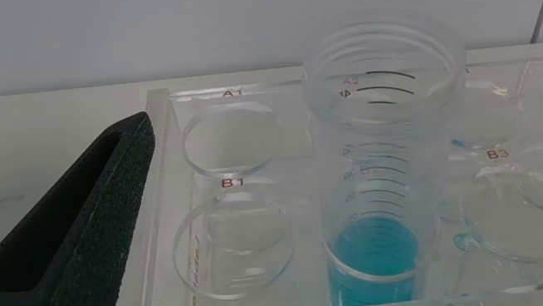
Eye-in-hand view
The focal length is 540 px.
How far into the scene is the point at (203, 0), counting from the camera? I need it in centimeters. Format: JSON
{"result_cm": 26.1}
Is the point at (47, 160) less than 10 cm from the camera? Format: JSON
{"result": false}
For this photo, is the point at (483, 17) or the point at (476, 185) closer to the camera? Format: JSON
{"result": "point at (476, 185)"}
Compare the depth of the point at (474, 19) and the point at (198, 298). Which is farther? Format: JSON
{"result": "point at (474, 19)"}
Is the point at (75, 109) more distant from the camera than 17 cm? Format: JSON
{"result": true}
Measure how far the point at (483, 17) and the point at (203, 0) are from each other. I need it in centimeters. Format: JSON
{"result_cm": 14.8}
Tell me the distance between the point at (47, 160) and the point at (198, 298). I need it in centimeters. Format: JSON
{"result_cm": 12.6}
Checking: how far is the point at (474, 19) from the point at (476, 185)? I need it in centimeters. Format: JSON
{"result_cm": 11.9}
